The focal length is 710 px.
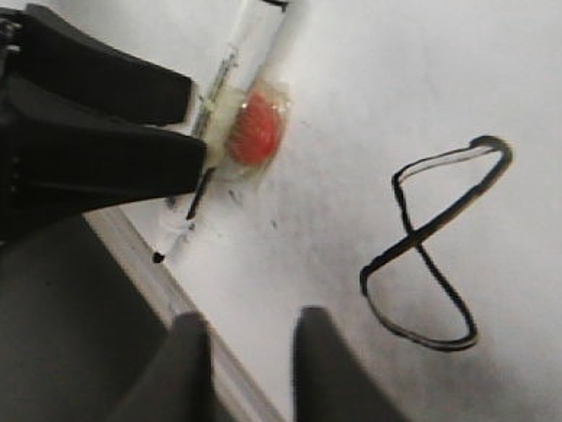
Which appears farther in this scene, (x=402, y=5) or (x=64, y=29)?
(x=64, y=29)

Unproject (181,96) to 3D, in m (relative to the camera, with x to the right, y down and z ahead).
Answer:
(-0.041, -0.047, 0.287)

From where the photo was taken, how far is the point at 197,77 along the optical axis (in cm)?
30.1

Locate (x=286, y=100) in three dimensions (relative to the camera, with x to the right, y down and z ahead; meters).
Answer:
(0.002, -0.043, 0.271)

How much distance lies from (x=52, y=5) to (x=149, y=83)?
0.122m

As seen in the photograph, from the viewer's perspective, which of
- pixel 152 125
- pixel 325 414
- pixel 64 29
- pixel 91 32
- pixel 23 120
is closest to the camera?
pixel 325 414

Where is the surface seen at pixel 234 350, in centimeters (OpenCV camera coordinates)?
(-2.0, 6.1, 31.3)

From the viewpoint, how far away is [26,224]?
229 mm

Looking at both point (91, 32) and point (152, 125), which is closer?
point (152, 125)

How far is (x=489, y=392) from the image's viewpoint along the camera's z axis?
0.237m

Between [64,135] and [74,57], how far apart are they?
0.199ft

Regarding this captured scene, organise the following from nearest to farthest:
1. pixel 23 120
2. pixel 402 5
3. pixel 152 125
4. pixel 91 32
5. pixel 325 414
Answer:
pixel 325 414 < pixel 23 120 < pixel 402 5 < pixel 152 125 < pixel 91 32

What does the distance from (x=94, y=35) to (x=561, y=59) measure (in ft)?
0.746

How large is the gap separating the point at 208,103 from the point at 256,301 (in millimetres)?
87

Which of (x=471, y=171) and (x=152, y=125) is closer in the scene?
(x=471, y=171)

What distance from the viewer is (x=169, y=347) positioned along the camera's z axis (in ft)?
0.316

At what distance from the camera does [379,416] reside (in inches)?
3.23

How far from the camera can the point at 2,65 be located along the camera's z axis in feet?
0.739

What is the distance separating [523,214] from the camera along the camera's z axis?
21.8 cm

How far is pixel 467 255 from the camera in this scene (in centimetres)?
23.3

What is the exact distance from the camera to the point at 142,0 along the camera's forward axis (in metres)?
0.317

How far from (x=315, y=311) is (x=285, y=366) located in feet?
0.620

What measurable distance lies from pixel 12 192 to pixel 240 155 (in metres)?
0.094
